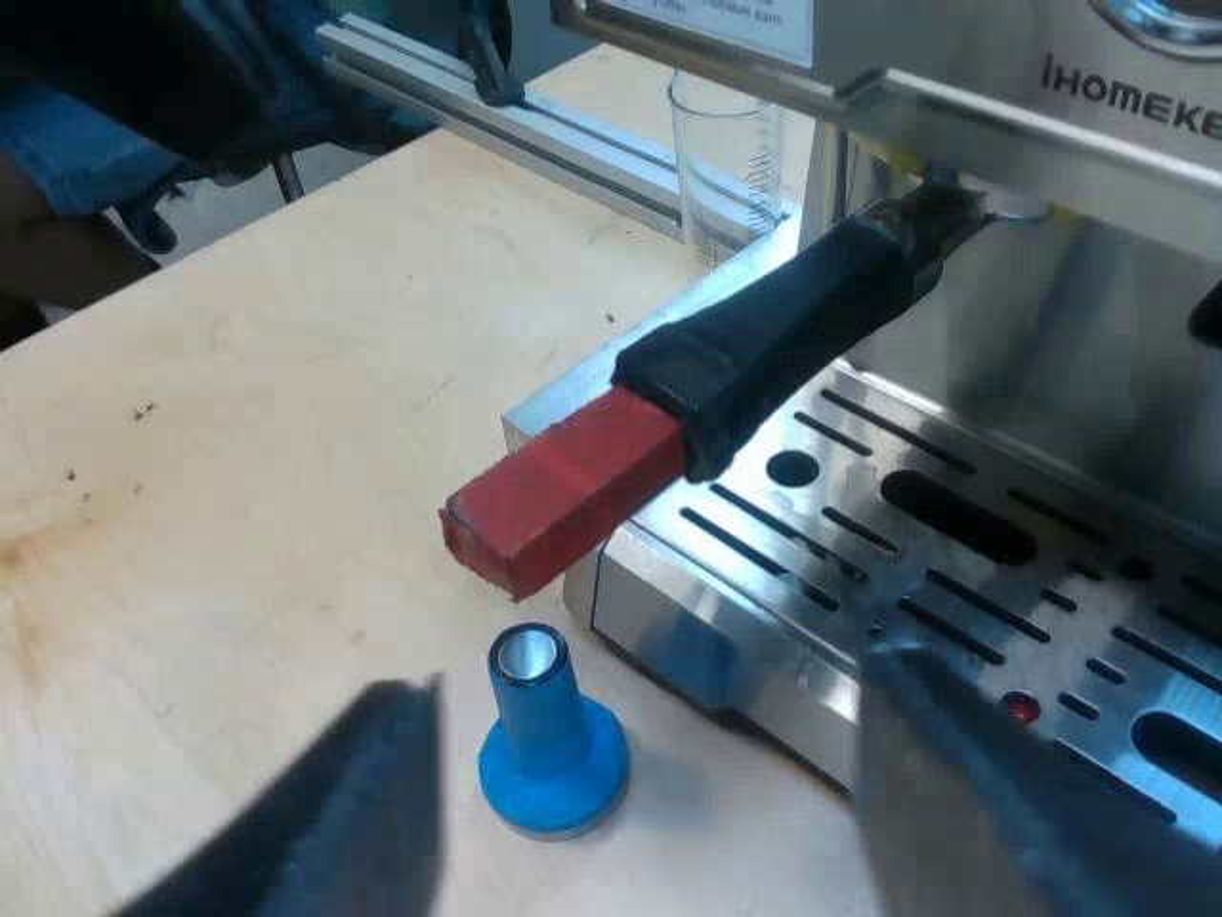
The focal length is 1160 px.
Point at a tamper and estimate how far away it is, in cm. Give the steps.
Location: (550, 736)
Edge pixels: (489, 728), (623, 728)
Size in pixels = 623 − 489 = 134 px
Real size ≈ 4.6 cm
Depth = focal length × real size ÷ size in pixels = 1160 × 4.6 ÷ 134 = 39.8 cm
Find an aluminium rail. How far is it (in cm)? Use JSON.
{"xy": [516, 127], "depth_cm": 67.8}
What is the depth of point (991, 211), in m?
0.28
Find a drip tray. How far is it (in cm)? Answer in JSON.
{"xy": [955, 556], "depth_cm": 38.1}
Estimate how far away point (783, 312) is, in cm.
25.1
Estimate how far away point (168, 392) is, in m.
0.57
